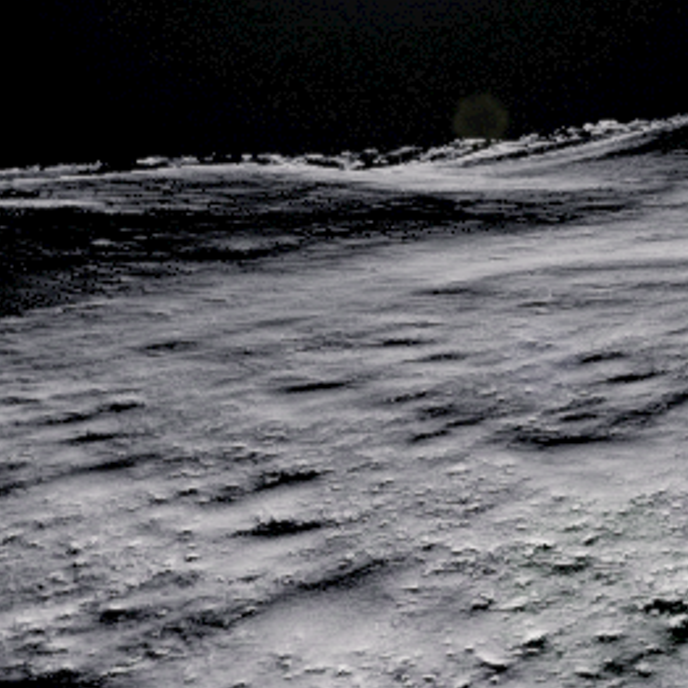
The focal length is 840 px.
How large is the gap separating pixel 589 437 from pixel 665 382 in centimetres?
158

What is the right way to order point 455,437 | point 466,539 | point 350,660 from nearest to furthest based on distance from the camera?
point 350,660 → point 466,539 → point 455,437

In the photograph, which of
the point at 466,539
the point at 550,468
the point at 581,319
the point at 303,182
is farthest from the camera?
the point at 303,182

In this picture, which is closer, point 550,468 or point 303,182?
point 550,468

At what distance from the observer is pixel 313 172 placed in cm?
3623

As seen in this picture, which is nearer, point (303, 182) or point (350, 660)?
point (350, 660)

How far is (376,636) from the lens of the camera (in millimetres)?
4707

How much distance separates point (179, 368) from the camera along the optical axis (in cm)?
1252

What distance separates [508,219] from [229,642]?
1890cm

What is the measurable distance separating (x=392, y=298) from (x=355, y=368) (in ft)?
14.3

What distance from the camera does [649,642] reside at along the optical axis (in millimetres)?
4033

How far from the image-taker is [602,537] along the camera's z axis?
521 centimetres

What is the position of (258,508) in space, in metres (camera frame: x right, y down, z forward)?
(-0.58, 1.23, 7.03)

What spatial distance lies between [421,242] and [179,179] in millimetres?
15556

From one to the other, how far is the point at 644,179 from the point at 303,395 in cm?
2221

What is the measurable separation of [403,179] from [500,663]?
30751mm

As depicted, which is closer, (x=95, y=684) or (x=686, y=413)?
(x=95, y=684)

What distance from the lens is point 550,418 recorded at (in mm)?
7870

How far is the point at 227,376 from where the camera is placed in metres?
11.7

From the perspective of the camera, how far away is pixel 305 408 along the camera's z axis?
9.69 meters

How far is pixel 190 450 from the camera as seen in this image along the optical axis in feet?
29.4

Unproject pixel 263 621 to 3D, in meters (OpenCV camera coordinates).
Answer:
(-0.38, 1.52, 5.18)

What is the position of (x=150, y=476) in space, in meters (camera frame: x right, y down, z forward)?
(-1.64, 1.13, 8.34)
